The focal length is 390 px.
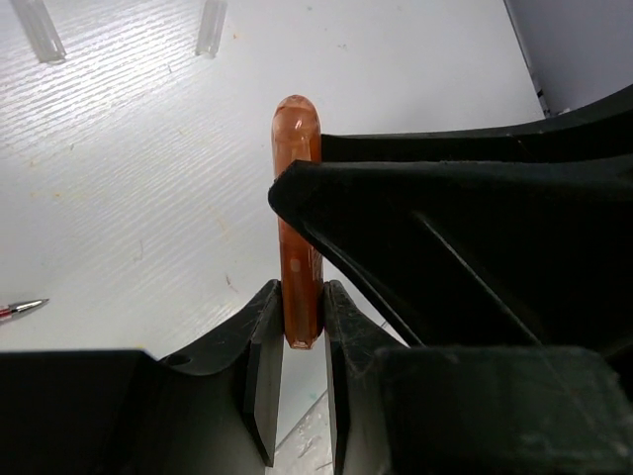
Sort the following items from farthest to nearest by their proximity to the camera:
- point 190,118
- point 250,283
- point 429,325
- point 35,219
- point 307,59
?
point 307,59 > point 250,283 > point 190,118 > point 35,219 > point 429,325

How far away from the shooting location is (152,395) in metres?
0.034

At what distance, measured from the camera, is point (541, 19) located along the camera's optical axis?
54.0 cm

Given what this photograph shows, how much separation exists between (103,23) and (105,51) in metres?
0.019

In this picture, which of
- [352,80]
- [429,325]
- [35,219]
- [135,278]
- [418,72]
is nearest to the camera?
[429,325]

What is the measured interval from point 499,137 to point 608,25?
1.866ft

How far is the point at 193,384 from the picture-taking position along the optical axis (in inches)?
1.59

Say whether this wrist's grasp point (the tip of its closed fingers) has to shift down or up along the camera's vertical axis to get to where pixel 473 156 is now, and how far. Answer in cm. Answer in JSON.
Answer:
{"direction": "up", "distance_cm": 4.1}

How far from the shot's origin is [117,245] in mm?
255

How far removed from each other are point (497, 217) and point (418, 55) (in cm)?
38.9

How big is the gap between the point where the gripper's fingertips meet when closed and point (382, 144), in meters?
0.063

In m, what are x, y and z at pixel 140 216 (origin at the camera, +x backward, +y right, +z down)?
(-0.263, -0.122, -0.018)

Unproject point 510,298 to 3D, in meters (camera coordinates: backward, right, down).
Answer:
(-0.089, 0.044, 0.013)

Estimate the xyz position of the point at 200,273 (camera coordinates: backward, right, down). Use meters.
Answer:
(-0.286, -0.088, 0.023)

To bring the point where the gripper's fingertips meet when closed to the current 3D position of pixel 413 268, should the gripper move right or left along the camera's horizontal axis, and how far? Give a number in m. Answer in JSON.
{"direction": "right", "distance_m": 0.029}

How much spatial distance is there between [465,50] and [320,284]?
17.52 inches

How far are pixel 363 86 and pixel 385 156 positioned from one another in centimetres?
28.8

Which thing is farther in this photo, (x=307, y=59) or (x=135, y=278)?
(x=307, y=59)

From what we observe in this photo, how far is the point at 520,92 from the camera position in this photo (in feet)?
1.719

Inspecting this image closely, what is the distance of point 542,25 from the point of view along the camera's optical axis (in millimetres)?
544

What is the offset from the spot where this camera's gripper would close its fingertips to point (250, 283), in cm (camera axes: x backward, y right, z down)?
(-15.8, -4.9, 1.6)

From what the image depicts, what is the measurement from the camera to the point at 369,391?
32 millimetres

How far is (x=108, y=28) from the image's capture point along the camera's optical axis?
252mm

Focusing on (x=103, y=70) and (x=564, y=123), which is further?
(x=103, y=70)

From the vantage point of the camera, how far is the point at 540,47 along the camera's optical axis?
562 millimetres

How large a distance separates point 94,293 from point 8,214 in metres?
0.066

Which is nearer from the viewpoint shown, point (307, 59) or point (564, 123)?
point (564, 123)
